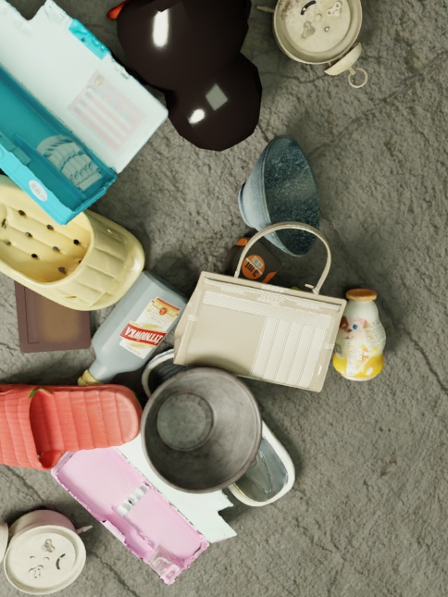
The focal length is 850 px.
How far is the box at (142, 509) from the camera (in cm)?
108.8
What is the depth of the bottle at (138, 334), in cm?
101.5
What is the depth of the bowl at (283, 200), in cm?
97.0
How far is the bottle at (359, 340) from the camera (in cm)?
104.5
